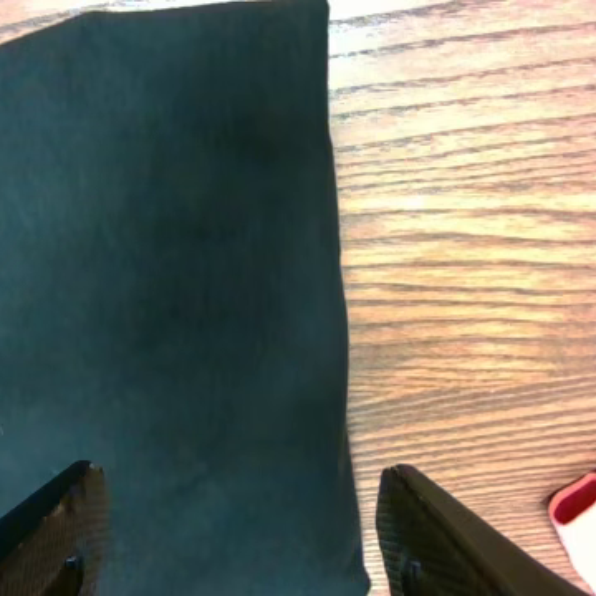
### I'd like to know the vertical offset, gripper frame, from my fingers' line to the black garment seen at (30, 273). Use a full sentence.
On the wrist cam picture, the black garment seen at (30, 273) is away from where the fingers aim, vertically, by 0.3 centimetres up.

### Does the black garment seen at (30, 273) appear on the left or right relative to the tool tip? Use a full sentence.
To grasp the black garment seen at (30, 273), the jaws have to slide left.

### If the gripper moves 20 centimetres in the direction it points, is it still short of the black garment seen at (30, 273), or not?
No

